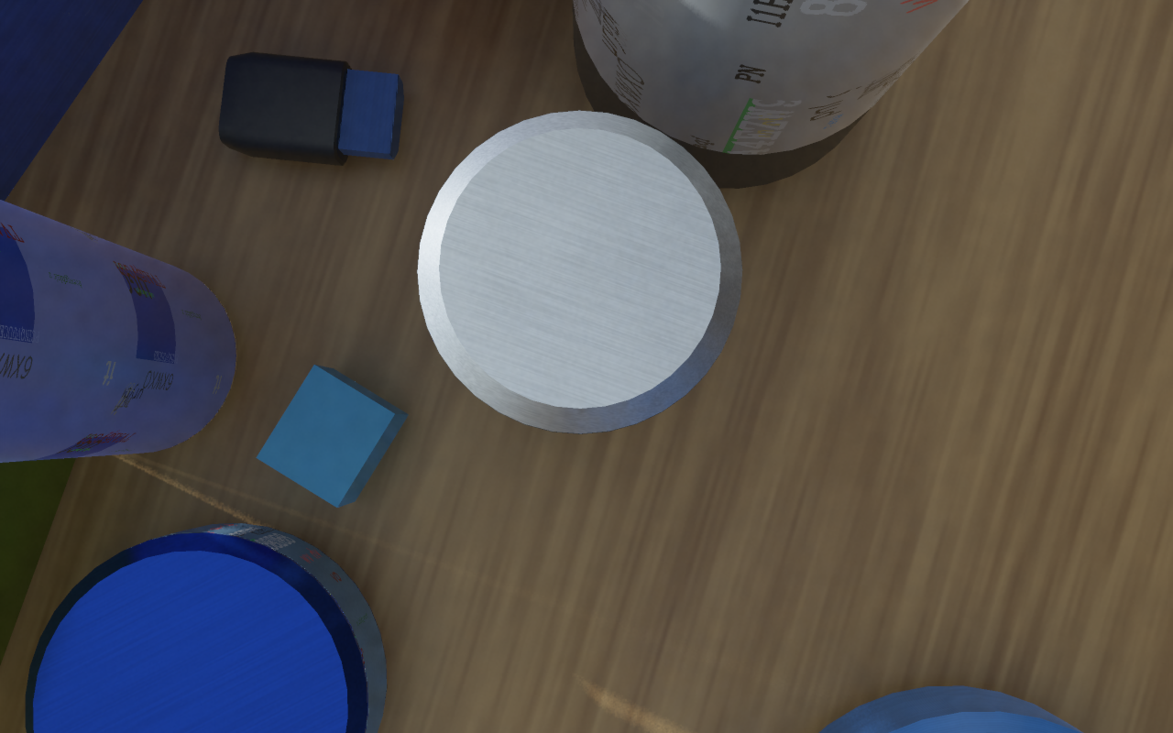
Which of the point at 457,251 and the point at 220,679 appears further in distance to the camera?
the point at 220,679

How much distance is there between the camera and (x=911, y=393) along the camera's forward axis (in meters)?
0.310

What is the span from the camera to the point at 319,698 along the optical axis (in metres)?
0.271

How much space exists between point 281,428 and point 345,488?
23 mm

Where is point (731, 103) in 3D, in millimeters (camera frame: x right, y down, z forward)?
(31, -55, 233)

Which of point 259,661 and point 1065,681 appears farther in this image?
point 1065,681

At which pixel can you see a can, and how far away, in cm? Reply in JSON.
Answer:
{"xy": [579, 272], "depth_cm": 17.7}

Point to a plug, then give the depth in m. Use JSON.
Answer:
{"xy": [309, 109], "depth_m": 0.297}

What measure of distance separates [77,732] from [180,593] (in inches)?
1.64

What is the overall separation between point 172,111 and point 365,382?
0.310 ft

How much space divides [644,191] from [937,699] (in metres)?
0.180

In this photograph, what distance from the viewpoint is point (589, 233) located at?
17.7cm

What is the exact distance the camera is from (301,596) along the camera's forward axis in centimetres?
27.2

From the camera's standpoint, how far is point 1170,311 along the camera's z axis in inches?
12.26

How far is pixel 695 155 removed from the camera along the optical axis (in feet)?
0.924

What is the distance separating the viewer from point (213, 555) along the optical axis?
0.273 m

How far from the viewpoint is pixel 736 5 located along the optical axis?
183mm

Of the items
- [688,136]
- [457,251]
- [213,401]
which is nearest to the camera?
[457,251]

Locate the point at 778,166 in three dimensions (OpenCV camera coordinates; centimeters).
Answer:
(5.0, -5.2, 29.1)
